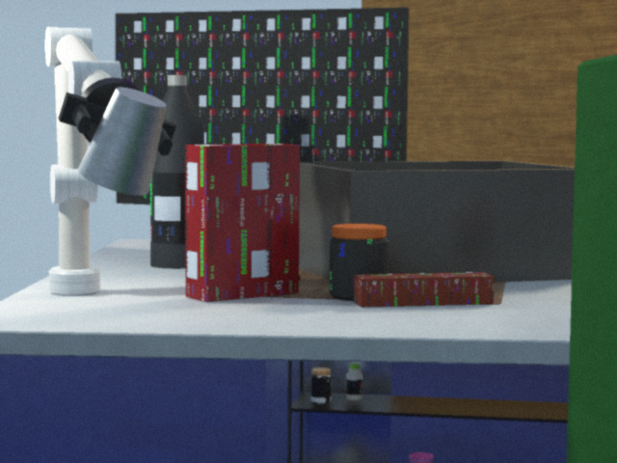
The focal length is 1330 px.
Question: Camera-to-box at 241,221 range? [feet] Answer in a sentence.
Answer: The box at 241,221 sits about 5.9 feet away.

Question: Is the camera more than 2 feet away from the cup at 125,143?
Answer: yep

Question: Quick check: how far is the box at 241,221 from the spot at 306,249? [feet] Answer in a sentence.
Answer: I get 1.1 feet.

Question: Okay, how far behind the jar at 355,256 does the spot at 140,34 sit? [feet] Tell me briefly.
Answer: Roughly 2.2 feet.

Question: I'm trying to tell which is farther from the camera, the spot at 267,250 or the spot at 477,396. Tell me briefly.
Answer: Farther: the spot at 477,396

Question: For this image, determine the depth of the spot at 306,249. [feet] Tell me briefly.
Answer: Somewhere near 7.0 feet.

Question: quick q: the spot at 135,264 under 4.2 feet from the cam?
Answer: nope

